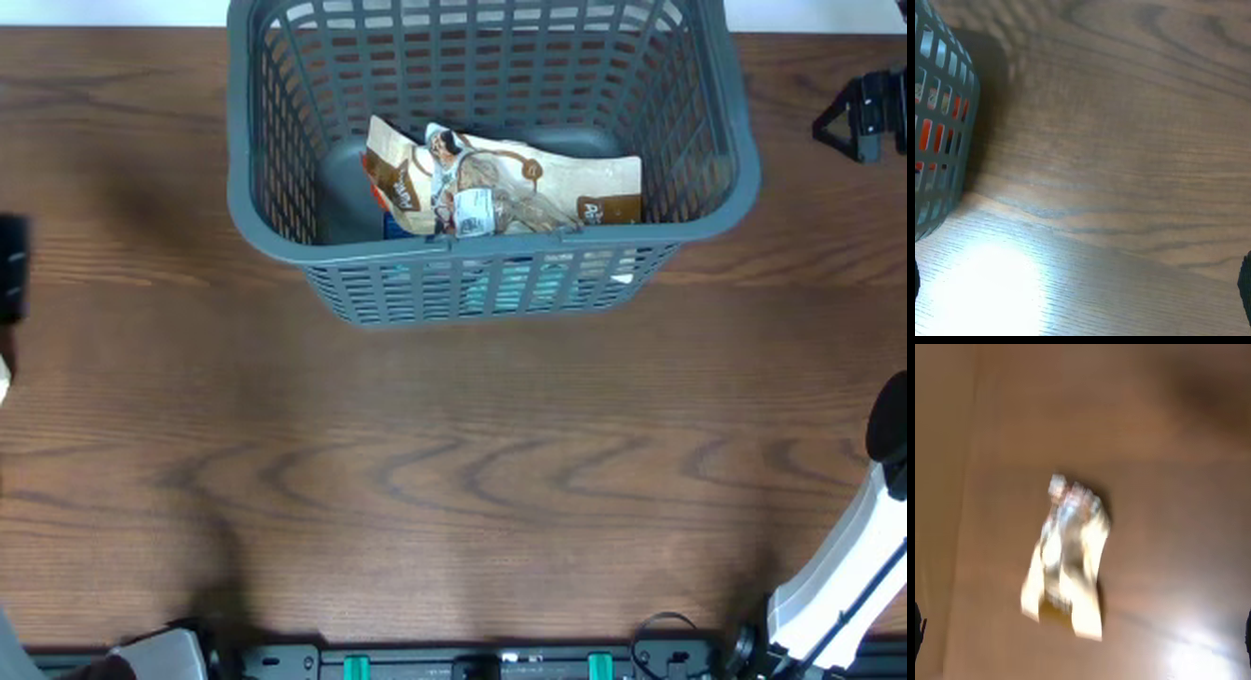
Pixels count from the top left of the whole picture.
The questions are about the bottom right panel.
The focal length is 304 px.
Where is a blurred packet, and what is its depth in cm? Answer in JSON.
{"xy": [1067, 563], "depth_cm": 44.7}
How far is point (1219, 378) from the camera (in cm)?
41.8
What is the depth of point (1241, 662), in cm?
38.1
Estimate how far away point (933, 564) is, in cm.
59.0
